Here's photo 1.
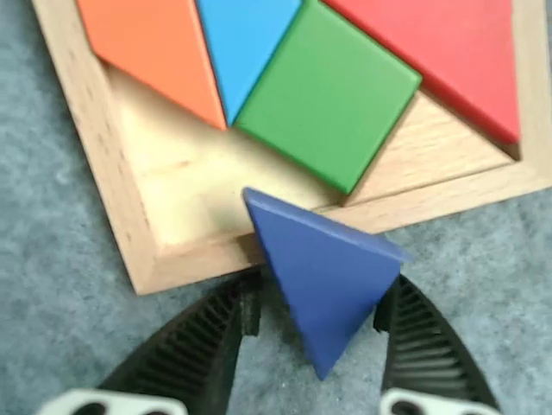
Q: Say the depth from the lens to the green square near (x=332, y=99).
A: 96mm
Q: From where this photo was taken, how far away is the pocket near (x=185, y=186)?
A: 103mm
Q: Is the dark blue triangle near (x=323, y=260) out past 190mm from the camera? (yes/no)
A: no
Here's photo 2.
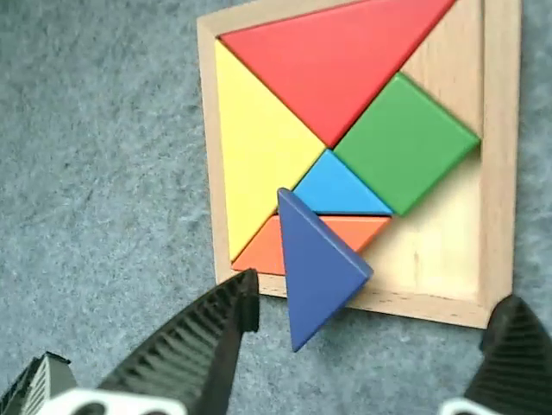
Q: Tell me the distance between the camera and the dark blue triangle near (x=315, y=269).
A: 144mm
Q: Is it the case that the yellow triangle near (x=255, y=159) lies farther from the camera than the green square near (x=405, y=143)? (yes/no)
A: yes
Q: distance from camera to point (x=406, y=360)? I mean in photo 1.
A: 85mm
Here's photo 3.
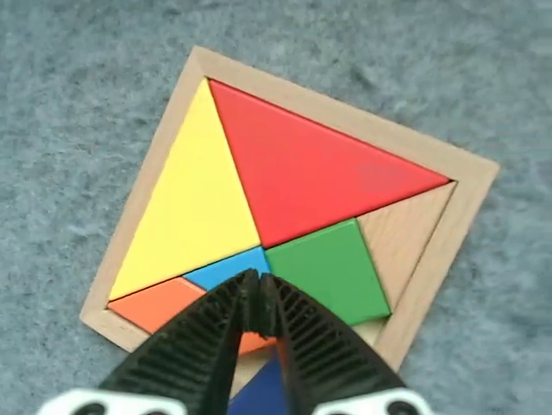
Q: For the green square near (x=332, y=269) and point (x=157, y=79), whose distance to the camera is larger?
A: point (x=157, y=79)
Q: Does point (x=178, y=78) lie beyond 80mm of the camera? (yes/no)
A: yes
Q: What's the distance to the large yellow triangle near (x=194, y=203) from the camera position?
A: 149mm
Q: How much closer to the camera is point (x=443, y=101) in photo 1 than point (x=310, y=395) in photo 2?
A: 70mm
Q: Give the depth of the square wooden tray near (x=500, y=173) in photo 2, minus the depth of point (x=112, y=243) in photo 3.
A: -36mm
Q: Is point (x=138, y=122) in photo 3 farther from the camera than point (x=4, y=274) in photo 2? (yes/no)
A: no
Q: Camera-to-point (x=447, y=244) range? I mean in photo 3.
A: 130mm
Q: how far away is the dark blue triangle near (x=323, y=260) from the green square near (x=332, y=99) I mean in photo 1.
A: 40mm
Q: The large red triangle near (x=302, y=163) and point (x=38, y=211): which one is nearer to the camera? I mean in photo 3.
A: the large red triangle near (x=302, y=163)
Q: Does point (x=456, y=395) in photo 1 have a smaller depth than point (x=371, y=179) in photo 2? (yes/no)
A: yes
